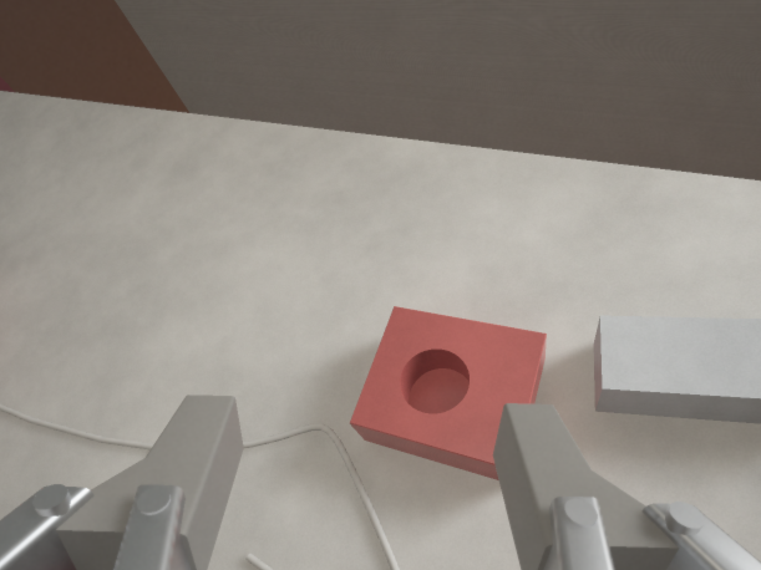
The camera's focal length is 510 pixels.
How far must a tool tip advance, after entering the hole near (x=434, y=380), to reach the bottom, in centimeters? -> 2.2 cm
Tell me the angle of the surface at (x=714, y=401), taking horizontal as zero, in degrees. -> 89°
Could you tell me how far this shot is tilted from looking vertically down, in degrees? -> 37°
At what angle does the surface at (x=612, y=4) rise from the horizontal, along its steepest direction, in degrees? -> 90°
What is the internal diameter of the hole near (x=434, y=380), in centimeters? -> 3.2 cm
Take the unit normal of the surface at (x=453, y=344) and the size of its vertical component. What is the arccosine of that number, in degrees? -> 1°
